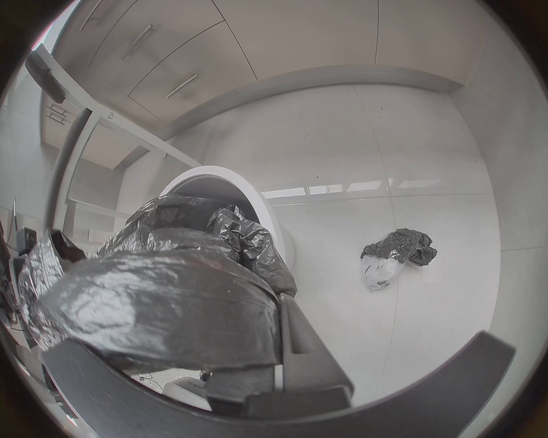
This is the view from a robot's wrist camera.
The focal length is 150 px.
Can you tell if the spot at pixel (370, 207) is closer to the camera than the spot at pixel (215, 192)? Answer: No
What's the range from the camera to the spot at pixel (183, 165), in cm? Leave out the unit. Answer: 55.3
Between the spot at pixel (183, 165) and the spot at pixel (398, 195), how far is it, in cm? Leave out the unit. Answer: 76.6
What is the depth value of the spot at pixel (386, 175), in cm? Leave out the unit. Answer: 31.4
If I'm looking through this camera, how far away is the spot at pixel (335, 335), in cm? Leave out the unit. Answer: 28.9
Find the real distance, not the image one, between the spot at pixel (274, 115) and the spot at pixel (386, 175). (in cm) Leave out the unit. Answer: 40.1
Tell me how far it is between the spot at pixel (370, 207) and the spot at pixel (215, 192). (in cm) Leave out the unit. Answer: 34.3
